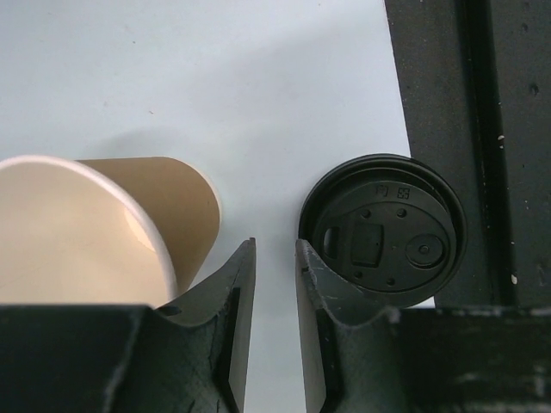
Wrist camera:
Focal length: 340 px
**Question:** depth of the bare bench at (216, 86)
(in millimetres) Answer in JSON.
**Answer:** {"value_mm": 180}

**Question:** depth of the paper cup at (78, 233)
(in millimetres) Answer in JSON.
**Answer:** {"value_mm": 160}

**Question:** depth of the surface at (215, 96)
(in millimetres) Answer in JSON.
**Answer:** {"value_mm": 181}

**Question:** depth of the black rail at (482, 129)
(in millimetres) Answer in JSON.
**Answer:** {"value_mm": 166}

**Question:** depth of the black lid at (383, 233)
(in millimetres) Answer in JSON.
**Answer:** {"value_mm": 166}

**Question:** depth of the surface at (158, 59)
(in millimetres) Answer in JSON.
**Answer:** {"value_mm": 181}

